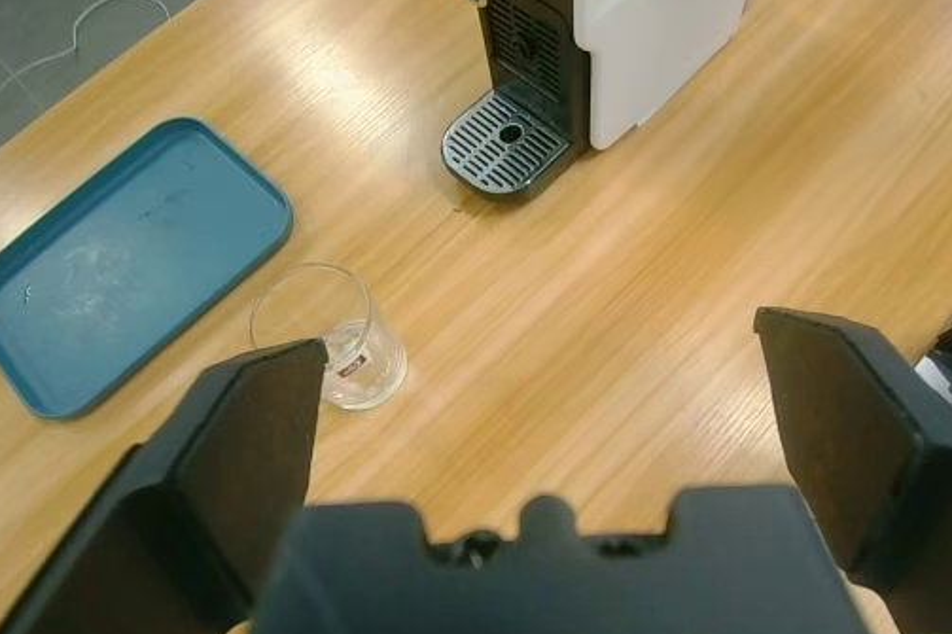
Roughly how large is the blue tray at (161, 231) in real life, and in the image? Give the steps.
Real size ≈ 24.0 cm
Edge pixels: (2, 368), (244, 159)
Size in pixels = √((244 − 2)² + (368 − 159)²) = 320 px
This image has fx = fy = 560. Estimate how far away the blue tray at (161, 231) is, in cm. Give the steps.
Depth = focal length × real size ÷ size in pixels = 560 × 24.0 ÷ 320 = 42.0 cm
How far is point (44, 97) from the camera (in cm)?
155.4
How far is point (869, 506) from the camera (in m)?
0.082
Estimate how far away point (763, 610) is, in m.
0.048
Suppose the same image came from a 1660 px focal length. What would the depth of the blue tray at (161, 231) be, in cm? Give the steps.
Depth = focal length × real size ÷ size in pixels = 1660 × 24.0 ÷ 320 = 124.5 cm
